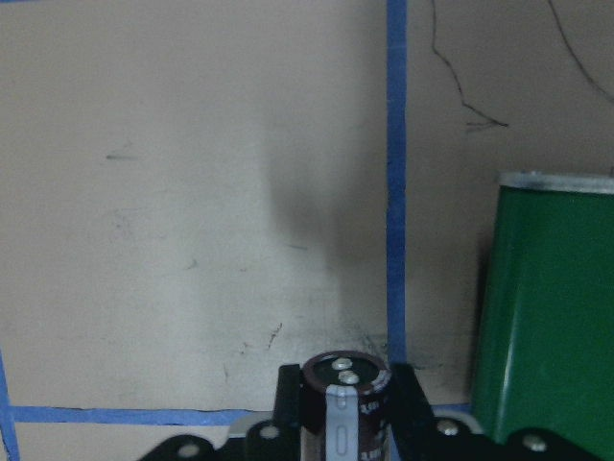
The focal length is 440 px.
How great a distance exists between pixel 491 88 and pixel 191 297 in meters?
0.20

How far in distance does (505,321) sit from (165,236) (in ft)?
0.58

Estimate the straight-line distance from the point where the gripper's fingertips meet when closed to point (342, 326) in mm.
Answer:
93

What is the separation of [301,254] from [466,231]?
0.295 feet

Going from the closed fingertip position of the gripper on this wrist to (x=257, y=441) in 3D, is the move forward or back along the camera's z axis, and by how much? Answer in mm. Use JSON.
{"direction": "back", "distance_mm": 51}

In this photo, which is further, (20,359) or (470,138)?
(20,359)

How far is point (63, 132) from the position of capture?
0.24 meters

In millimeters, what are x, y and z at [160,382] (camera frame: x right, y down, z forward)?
(-90, 92, 266)

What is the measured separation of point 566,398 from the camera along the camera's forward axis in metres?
0.18

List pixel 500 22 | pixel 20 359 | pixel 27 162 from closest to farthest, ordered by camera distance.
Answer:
pixel 500 22, pixel 27 162, pixel 20 359

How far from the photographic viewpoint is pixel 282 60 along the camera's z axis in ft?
0.75

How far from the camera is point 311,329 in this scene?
255 millimetres

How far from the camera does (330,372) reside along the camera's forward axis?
14.5 cm

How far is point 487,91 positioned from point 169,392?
0.25m

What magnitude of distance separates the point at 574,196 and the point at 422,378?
13.8 cm

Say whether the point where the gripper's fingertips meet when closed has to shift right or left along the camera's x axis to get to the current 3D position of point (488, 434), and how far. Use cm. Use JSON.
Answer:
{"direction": "right", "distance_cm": 6.3}

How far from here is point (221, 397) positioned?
10.47 inches

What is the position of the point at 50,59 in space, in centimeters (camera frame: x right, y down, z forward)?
(-13.8, -9.0, 23.4)

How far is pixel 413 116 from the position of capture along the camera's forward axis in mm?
229

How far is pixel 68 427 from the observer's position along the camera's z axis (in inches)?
10.84

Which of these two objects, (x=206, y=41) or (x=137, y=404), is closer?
(x=206, y=41)

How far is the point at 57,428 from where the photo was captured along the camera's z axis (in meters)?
0.28

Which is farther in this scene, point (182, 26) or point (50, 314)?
point (50, 314)

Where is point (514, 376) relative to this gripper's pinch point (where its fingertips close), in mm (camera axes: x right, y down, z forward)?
(71, 1, 19)

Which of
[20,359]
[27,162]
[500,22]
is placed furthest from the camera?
[20,359]

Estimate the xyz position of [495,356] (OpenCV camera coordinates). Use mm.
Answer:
(75, 52, 181)
